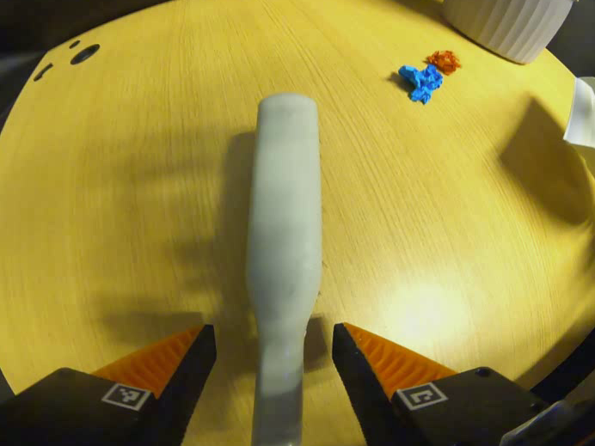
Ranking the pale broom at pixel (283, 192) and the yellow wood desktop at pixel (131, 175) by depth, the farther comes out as the yellow wood desktop.
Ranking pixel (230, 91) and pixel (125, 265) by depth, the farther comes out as pixel (230, 91).
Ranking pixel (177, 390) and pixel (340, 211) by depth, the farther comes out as pixel (340, 211).
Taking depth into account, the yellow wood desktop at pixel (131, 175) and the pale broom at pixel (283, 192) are one hundred forty millimetres apart.
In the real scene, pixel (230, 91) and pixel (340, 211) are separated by one hundred forty-five millimetres, point to point.
